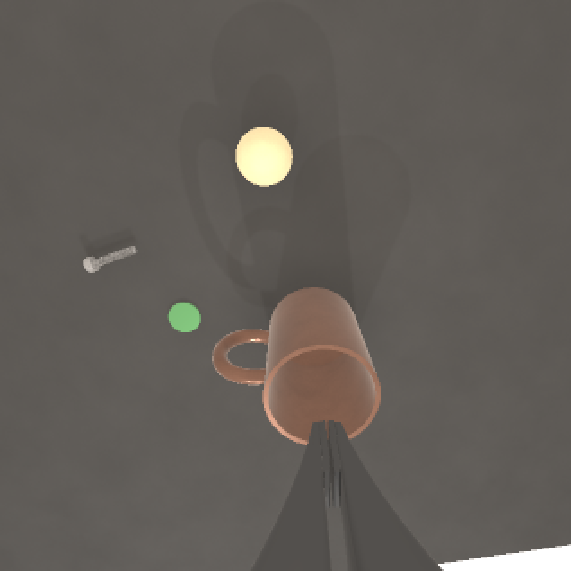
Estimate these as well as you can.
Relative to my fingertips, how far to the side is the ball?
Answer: Estimate: 3.1 centimetres to the left.
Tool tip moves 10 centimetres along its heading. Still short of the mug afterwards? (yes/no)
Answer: yes
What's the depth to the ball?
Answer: Maybe 26.8 centimetres.
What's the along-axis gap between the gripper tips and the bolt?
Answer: Roughly 16.8 centimetres ahead of the tips.
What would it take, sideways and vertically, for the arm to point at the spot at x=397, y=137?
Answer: 6.0 centimetres to the right and 11.3 centimetres up, roughly.
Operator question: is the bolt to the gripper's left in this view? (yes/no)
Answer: yes
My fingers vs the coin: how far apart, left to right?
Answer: Roughly 10.1 centimetres to the left.
